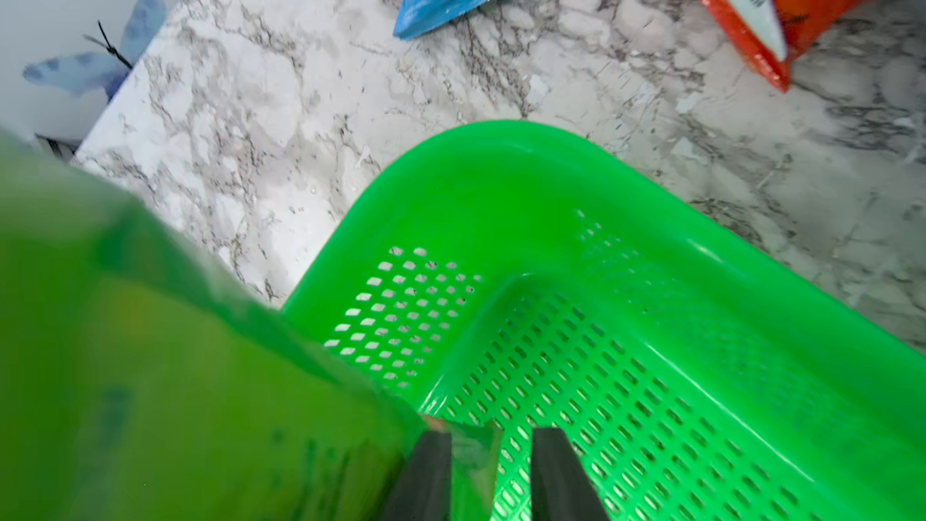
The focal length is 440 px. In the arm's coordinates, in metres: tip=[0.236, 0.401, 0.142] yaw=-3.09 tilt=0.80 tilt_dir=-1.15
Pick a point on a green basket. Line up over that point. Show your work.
Green basket: at (799, 466)
Going straight down, the gripper lands at: (574, 396)
Gap right in the image ≈ 0.087 m
Gap up in the image ≈ -0.021 m
Image right, in the arm's axes = (cos(yaw), sin(yaw)) = (cos(-3.09), sin(-3.09)) = (-0.999, -0.052)
Image up, in the arm's axes = (-sin(yaw), cos(yaw)) = (0.052, -0.999)
Move = gap right × image right + gap up × image up = 0.087 × (-0.999, -0.052) + (-0.021) × (0.052, -0.999) = (-0.088, 0.016) m
Target = tip + move = (0.236, 0.401) + (-0.088, 0.016) = (0.148, 0.417) m
Length of the move = √((-0.088)² + 0.016²) = 0.089 m
Lined up before the move (within 0.02 m)? 0.089 ≥ 0.02, so no
